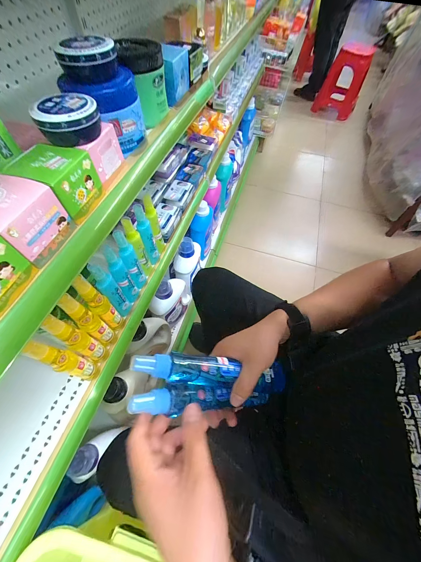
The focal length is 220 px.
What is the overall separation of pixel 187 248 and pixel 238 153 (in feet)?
3.352

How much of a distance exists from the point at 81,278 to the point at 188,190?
1.569ft

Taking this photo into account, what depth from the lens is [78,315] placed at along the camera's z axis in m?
0.363

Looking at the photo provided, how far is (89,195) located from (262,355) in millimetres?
323

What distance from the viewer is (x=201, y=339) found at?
41.39 inches

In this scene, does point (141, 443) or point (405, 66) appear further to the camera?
point (405, 66)

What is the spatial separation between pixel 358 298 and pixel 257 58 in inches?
73.27

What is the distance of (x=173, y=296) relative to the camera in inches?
31.38

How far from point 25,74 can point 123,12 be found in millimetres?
363

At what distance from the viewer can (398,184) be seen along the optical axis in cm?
141.2

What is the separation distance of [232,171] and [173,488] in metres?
1.445

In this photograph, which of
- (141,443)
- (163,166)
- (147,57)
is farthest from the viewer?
(163,166)

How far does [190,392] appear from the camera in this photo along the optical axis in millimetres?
295

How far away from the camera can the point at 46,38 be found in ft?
1.682

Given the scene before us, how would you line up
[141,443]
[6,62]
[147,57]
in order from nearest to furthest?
[141,443], [147,57], [6,62]

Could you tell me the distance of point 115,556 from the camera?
33.3 cm

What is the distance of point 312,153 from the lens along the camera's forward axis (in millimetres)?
2129

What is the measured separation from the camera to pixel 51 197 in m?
0.237

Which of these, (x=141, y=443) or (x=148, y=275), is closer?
(x=141, y=443)

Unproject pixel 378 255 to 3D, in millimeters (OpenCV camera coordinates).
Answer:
(1273, -191, 1685)

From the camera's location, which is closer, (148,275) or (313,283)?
(148,275)

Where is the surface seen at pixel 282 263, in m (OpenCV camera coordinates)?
(0.458, -0.110, 1.409)

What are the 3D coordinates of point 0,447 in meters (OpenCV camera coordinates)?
(-0.364, 0.289, 0.385)
